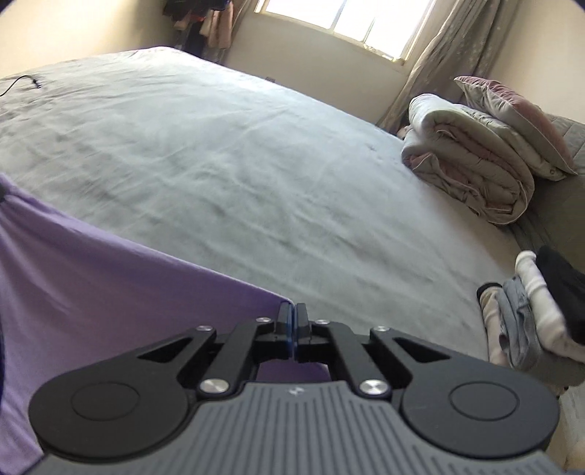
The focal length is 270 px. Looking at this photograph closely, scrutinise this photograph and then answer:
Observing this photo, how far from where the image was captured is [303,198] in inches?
15.10

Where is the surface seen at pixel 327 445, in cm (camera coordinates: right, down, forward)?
(0.6, 3.6, 3.8)

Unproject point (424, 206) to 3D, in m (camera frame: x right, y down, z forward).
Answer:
(0.298, -0.083, 0.570)

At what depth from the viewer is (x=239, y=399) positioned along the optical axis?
2.02 inches

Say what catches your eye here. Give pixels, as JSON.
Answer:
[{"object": "window", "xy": [350, 22]}]

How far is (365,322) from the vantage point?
25.0cm

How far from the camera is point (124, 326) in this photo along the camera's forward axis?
13.3 centimetres

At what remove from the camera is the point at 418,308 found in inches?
11.46

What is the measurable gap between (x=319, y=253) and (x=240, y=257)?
0.093 m

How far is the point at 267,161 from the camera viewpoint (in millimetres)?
434

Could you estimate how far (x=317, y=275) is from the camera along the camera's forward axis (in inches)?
10.81

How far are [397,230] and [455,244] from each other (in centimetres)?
16.6

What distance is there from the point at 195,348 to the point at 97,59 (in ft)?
4.329

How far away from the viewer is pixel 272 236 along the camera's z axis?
0.296m

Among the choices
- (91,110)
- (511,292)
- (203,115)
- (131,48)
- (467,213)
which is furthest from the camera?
(131,48)

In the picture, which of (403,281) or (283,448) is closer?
(283,448)

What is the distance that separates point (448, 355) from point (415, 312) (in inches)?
9.74

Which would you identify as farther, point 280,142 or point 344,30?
point 344,30
